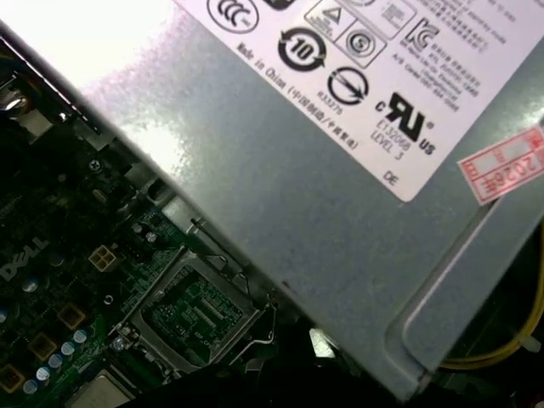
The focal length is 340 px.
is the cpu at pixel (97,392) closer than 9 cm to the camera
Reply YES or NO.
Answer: NO
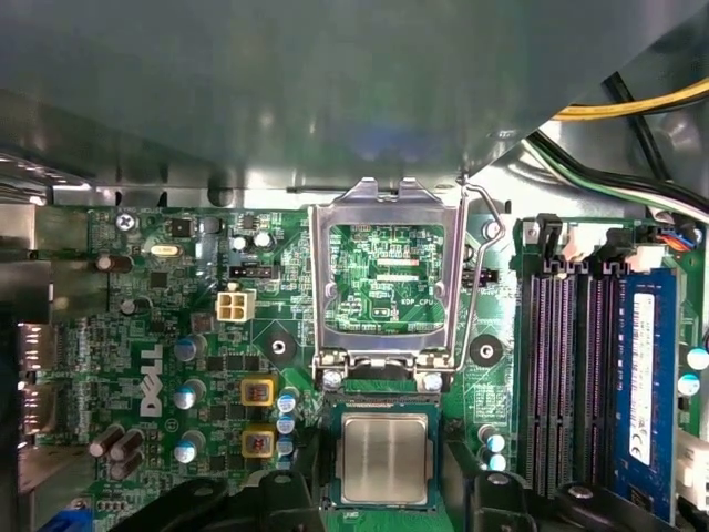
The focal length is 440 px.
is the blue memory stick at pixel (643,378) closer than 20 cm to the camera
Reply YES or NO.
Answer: YES
